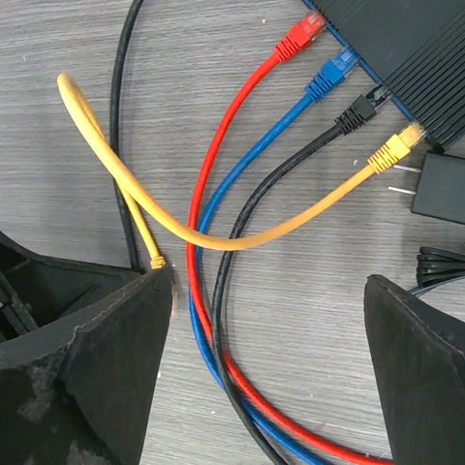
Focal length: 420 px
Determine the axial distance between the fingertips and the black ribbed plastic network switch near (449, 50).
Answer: Roughly 12.7 centimeters.
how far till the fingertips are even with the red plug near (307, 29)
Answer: Roughly 16.4 centimeters.
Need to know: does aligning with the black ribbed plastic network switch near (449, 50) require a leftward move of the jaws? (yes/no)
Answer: No.
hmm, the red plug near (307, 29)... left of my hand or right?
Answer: Right.
